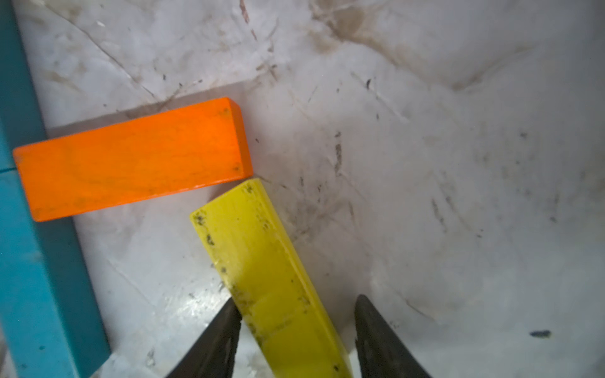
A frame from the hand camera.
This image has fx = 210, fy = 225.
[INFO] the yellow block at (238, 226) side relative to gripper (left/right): Left.
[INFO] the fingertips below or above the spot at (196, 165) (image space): Below.
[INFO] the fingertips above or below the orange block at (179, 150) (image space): Below.
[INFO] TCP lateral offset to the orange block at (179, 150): Left by 0.05 m.
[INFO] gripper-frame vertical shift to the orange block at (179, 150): Up by 0.06 m.
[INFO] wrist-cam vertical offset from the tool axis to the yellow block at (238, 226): Up by 0.04 m.
